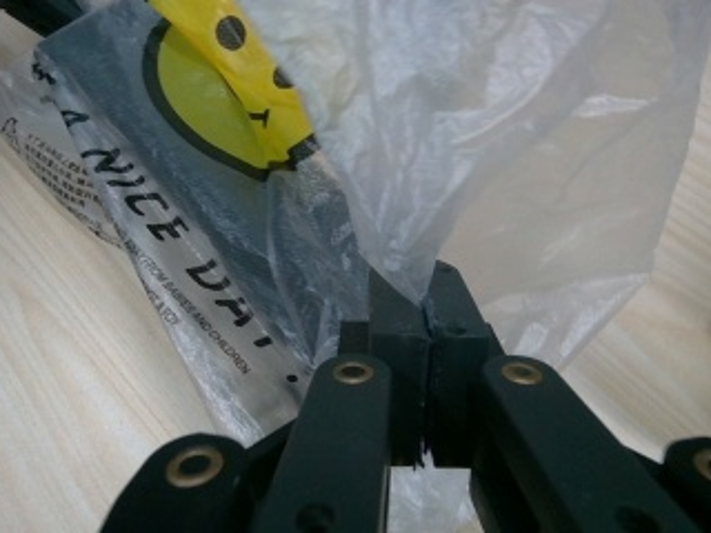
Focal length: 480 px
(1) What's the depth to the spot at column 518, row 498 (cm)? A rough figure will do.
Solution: The depth is 6 cm.
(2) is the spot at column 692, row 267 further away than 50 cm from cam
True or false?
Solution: false
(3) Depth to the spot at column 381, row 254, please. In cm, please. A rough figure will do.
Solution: 11 cm.
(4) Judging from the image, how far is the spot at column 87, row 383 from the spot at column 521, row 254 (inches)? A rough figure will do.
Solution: 7 in or so.
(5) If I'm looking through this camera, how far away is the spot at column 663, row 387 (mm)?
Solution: 189 mm from the camera.
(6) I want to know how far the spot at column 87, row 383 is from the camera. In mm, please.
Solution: About 198 mm.
